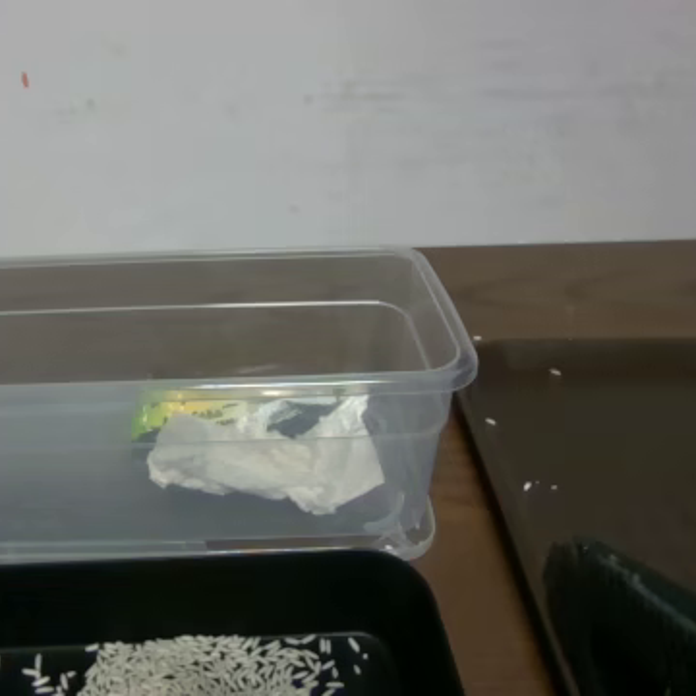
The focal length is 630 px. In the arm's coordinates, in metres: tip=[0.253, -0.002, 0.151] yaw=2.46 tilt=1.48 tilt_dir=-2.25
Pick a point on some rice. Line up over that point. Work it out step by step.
Rice: pixel (198, 666)
Where the gripper would land: below the picture
Offset right in the picture: about -0.027 m
Offset up in the picture: about 0.086 m
Picture right, in the arm's axes = (cos(yaw), sin(yaw)) = (cos(2.46), sin(2.46)) = (-0.777, 0.630)
Picture up, in the arm's axes = (-sin(yaw), cos(yaw)) = (-0.630, -0.777)
Move = offset right * picture right + offset up * picture up = -0.027 * (-0.777, 0.630) + 0.086 * (-0.630, -0.777) = (-0.033, -0.084) m
Goal = tip + move = (0.253, -0.002) + (-0.033, -0.084) = (0.220, -0.086) m
Length of the move = sqrt((-0.033)^2 + (-0.084)^2) = 0.090 m
Lined up before moving (within 0.02 m)? 0.090 >= 0.02, so no
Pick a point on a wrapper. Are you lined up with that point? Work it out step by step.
Wrapper: pixel (184, 420)
Where the gripper would land: below the picture
Offset right in the picture: about -0.032 m
Offset up in the picture: about 0.140 m
Picture right, in the arm's axes = (cos(yaw), sin(yaw)) = (cos(2.46), sin(2.46)) = (-0.777, 0.630)
Picture up, in the arm's axes = (-sin(yaw), cos(yaw)) = (-0.630, -0.777)
Move = offset right * picture right + offset up * picture up = -0.032 * (-0.777, 0.630) + 0.140 * (-0.630, -0.777) = (-0.063, -0.129) m
Goal = tip + move = (0.253, -0.002) + (-0.063, -0.129) = (0.190, -0.131) m
Length of the move = sqrt((-0.063)^2 + (-0.129)^2) = 0.144 m
Lined up (within 0.02 m)? 0.144 >= 0.02, so no
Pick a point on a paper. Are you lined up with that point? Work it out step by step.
Paper: pixel (269, 459)
Where the gripper would land: below the picture
Offset right in the picture: about 0.002 m
Offset up in the picture: about 0.146 m
Picture right, in the arm's axes = (cos(yaw), sin(yaw)) = (cos(2.46), sin(2.46)) = (-0.777, 0.630)
Picture up, in the arm's axes = (-sin(yaw), cos(yaw)) = (-0.630, -0.777)
Move = offset right * picture right + offset up * picture up = 0.002 * (-0.777, 0.630) + 0.146 * (-0.630, -0.777) = (-0.094, -0.112) m
Goal = tip + move = (0.253, -0.002) + (-0.094, -0.112) = (0.159, -0.114) m
Length of the move = sqrt((-0.094)^2 + (-0.112)^2) = 0.146 m
Lined up (within 0.02 m)? 0.146 >= 0.02, so no
